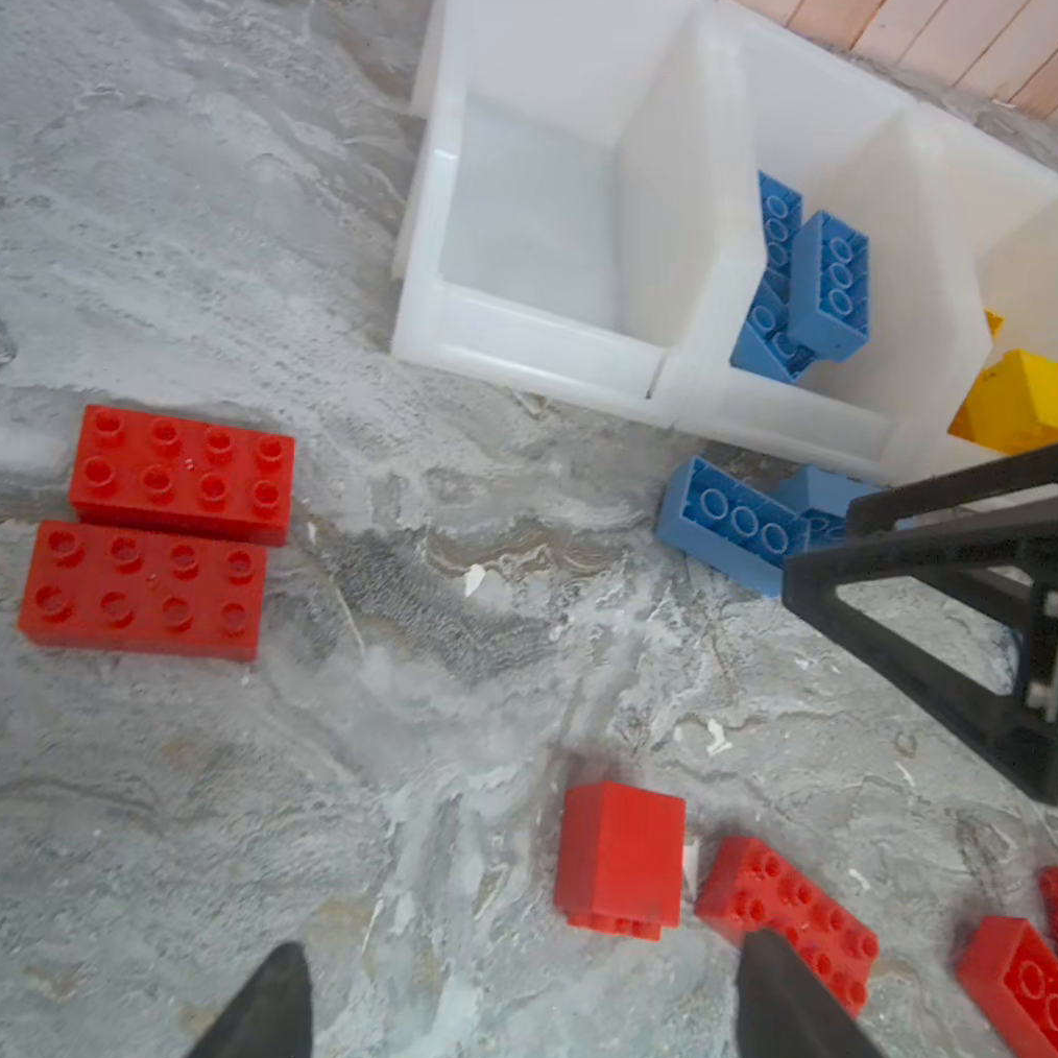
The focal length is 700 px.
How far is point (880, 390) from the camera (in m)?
0.338
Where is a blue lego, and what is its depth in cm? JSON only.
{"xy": [834, 257], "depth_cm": 34.0}
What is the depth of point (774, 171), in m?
0.383
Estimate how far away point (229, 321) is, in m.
0.269
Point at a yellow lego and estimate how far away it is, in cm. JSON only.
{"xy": [1015, 413], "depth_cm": 34.3}
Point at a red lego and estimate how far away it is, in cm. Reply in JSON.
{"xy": [173, 474], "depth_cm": 22.6}
